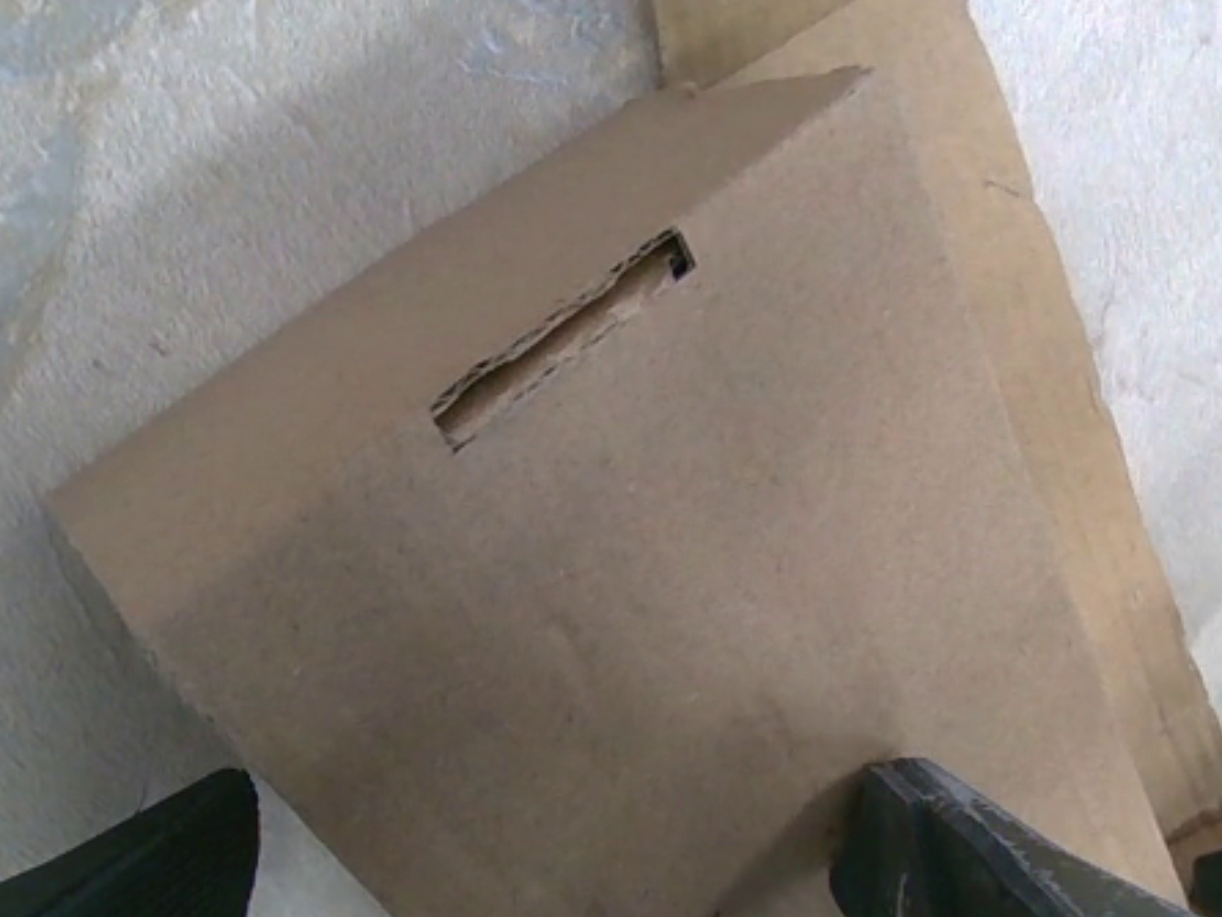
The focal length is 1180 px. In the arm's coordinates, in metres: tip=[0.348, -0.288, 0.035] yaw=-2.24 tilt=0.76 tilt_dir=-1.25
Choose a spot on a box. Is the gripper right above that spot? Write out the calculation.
Box: pixel (572, 550)
Going straight down, the gripper lands at: (573, 780)
Error right in the image ~ -0.013 m
Error up in the image ~ 0.036 m
Image right, in the arm's axes = (cos(yaw), sin(yaw)) = (cos(-2.24), sin(-2.24)) = (-0.620, -0.784)
Image up, in the arm's axes = (-sin(yaw), cos(yaw)) = (0.784, -0.620)
Move = error right * image right + error up * image up = -0.013 * (-0.620, -0.784) + 0.036 * (0.784, -0.620) = (0.036, -0.012) m
Goal = tip + move = (0.348, -0.288) + (0.036, -0.012) = (0.384, -0.300) m
Length of the move = sqrt(0.036**2 + (-0.012)**2) = 0.038 m
Lined up (within 0.02 m)? 0.038 >= 0.02, so no
